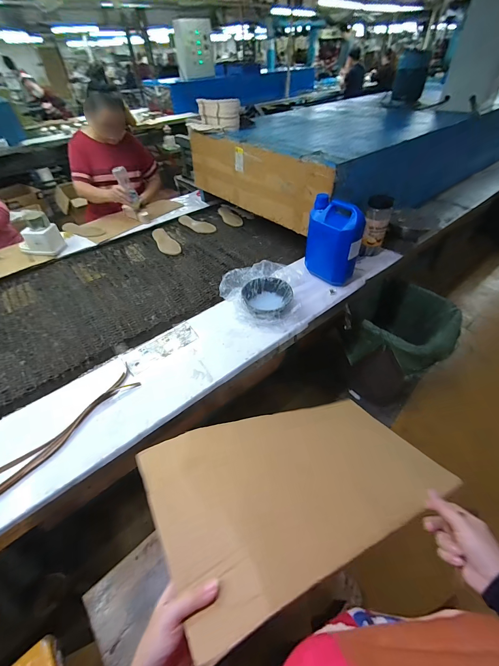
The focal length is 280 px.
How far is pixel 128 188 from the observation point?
1.386m

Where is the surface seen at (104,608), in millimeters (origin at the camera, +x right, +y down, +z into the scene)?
(-335, 635, 644)

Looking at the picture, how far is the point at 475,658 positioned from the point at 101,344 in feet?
3.219

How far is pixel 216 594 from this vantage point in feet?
1.002

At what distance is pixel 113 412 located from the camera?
2.310ft

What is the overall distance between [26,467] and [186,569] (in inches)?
20.00

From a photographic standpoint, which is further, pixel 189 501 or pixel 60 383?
pixel 60 383

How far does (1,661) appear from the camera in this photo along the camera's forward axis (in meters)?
0.763

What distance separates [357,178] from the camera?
994 millimetres

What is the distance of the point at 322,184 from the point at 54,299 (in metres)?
1.104

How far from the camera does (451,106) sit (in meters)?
1.418

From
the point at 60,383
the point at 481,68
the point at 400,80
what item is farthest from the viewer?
the point at 400,80

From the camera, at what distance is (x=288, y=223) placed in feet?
3.903

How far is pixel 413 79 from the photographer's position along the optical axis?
1.577m

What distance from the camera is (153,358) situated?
82.0 cm

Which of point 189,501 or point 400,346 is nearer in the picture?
point 189,501

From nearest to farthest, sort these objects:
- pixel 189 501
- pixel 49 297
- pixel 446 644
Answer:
pixel 446 644
pixel 189 501
pixel 49 297

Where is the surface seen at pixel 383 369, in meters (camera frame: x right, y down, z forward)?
(0.670, 0.181, 1.392)

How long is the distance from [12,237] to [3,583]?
57.13 inches

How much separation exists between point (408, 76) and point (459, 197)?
0.759m

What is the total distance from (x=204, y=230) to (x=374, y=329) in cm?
96.6

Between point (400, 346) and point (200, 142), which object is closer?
point (400, 346)

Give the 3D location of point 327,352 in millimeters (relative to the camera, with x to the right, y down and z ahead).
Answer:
(474, 119, 1693)
